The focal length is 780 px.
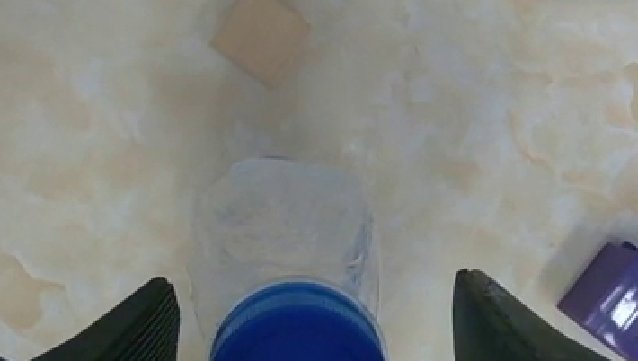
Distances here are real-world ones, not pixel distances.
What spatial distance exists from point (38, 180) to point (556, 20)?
24.2 centimetres

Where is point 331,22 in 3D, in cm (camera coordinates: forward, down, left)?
(34.5, -7.0, -0.5)

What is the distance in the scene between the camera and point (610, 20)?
1.140ft

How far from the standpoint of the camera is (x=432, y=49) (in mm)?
347

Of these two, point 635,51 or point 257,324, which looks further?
point 635,51

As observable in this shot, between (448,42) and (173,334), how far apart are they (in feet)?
0.791

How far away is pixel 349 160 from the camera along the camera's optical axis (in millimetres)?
348

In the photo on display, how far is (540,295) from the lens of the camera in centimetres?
35.3

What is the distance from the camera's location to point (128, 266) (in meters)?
0.349

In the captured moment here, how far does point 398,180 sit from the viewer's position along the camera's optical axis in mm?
349

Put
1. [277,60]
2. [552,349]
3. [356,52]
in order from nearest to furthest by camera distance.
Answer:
[552,349] → [277,60] → [356,52]

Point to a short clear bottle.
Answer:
[283, 223]

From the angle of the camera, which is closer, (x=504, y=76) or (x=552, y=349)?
(x=552, y=349)

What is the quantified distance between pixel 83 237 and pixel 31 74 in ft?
0.250

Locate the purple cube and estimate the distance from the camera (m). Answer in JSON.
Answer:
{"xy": [626, 300], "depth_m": 0.320}

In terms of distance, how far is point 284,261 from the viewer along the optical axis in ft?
0.561

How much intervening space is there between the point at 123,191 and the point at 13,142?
53 mm

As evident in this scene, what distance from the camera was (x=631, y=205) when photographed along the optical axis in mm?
352

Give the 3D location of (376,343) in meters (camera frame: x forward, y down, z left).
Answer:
(0.125, 0.026, -0.009)
